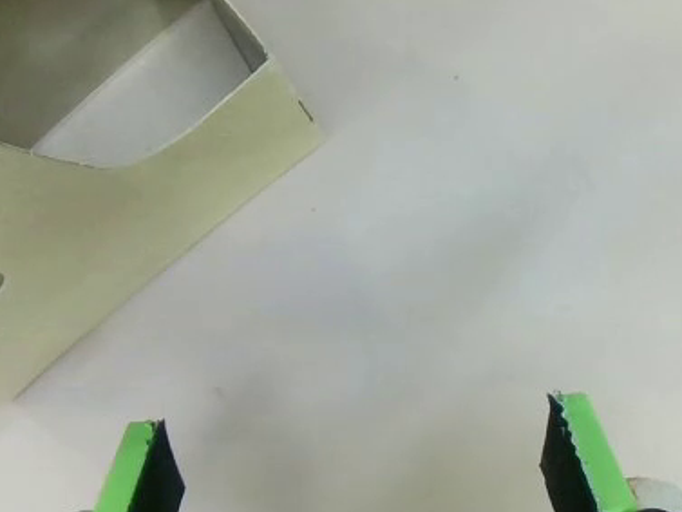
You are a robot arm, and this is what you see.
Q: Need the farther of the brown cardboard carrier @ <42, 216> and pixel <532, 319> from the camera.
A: Pixel <532, 319> is the farther one.
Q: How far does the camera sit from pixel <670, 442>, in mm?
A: Its depth is about 224 millimetres.
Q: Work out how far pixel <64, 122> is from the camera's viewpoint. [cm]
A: Pixel <64, 122> sits about 26.9 centimetres away.
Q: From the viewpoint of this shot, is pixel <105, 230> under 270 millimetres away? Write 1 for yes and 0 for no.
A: 1
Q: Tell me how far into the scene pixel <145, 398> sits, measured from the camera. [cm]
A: It's roughly 25.5 centimetres from the lens.
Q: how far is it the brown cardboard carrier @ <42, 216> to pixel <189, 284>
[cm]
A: I'd say 9.3 centimetres.
